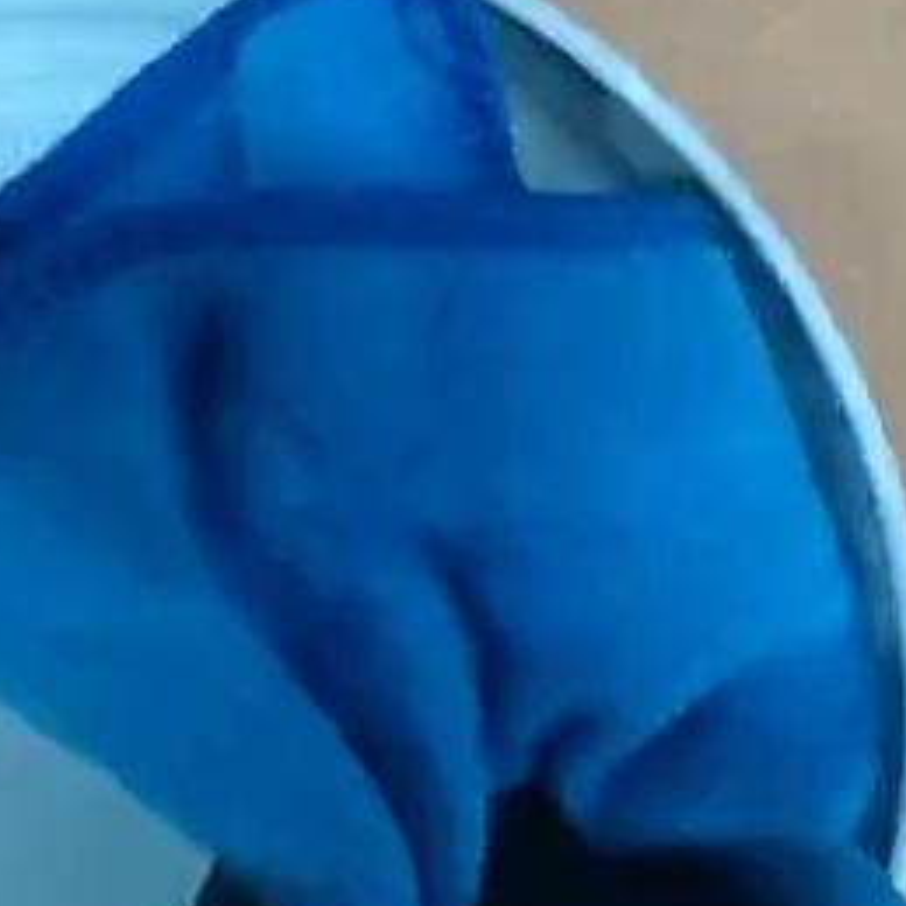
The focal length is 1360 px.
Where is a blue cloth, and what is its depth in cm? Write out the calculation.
Location: (351, 484)
Edge pixels: (116, 774), (777, 393)
Apparent size = sqrt((777 - 116)^2 + (774 - 393)^2) = 763 px
Actual size: about 7.7 cm
Distance = focal length * actual size / apparent size = 1360 * 7.7 / 763 = 13.7 cm
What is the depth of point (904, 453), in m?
0.182
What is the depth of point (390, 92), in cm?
14.6
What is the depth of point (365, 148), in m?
0.145
